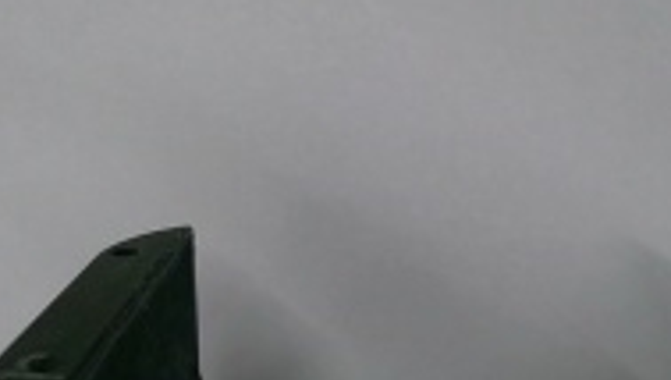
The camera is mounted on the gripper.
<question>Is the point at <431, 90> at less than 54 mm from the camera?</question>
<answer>No.</answer>
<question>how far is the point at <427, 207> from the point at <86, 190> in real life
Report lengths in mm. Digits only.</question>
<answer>55</answer>
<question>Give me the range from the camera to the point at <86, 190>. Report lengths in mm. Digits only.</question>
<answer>127</answer>
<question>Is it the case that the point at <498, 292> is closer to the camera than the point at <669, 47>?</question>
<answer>Yes.</answer>
